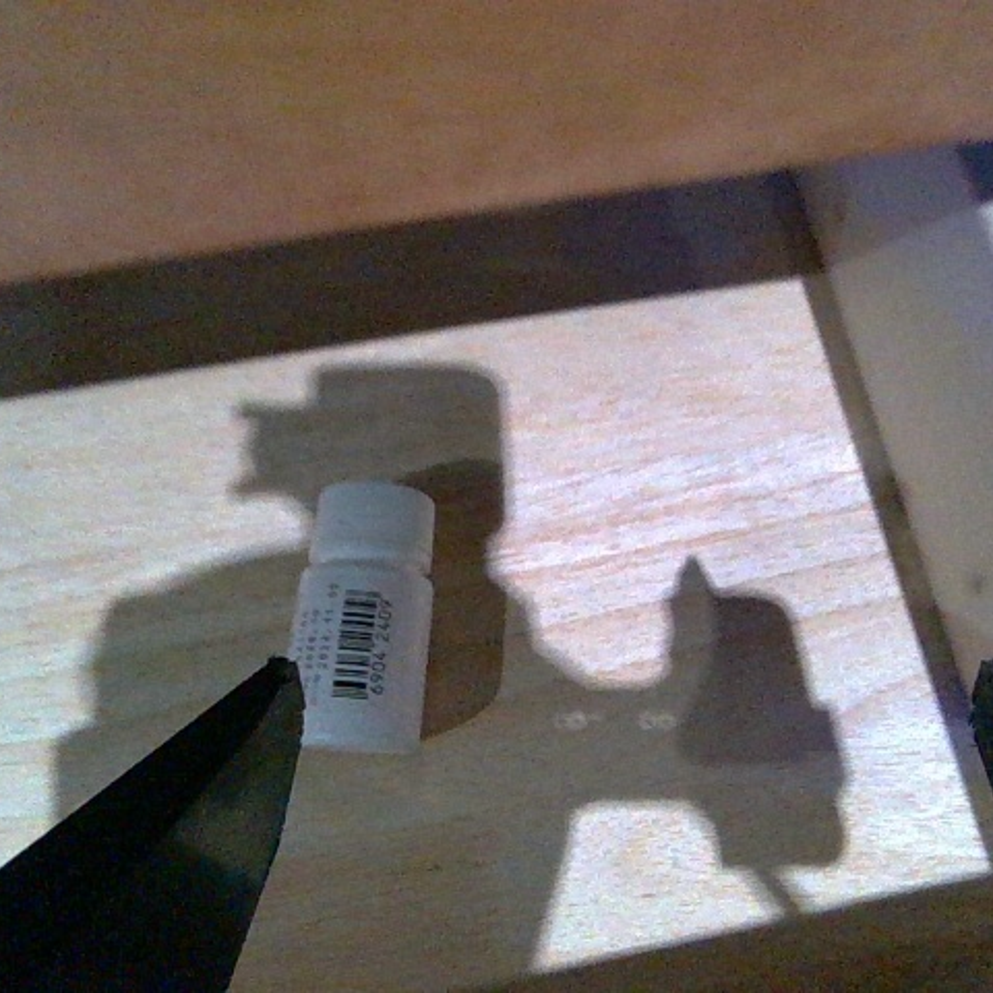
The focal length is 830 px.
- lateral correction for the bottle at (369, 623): left
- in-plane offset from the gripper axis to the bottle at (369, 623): left by 1.9 inches / down by 1.5 inches
